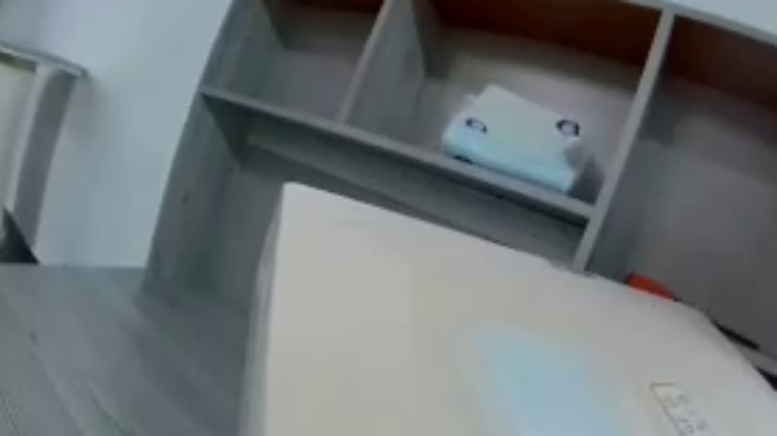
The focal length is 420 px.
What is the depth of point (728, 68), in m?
0.37
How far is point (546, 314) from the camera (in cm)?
15.3
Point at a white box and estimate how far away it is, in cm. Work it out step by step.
Position in the image: (518, 138)
Edges: (457, 114), (584, 166)
Size in the image = sqrt((584 - 457)**2 + (166 - 114)**2) = 137 px
Physical size ~ 13.5 cm
Depth = focal length * physical size / size in the image = 420 * 13.5 / 137 = 41.4 cm
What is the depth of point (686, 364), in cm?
17.1
